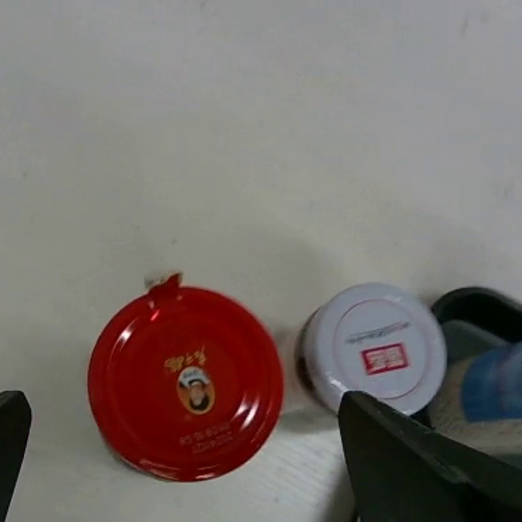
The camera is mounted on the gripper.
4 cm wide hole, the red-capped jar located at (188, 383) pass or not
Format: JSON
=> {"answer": false}
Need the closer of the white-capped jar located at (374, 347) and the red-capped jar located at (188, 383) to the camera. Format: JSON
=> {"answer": "red-capped jar"}
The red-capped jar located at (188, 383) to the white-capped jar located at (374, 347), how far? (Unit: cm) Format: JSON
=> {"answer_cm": 9.8}
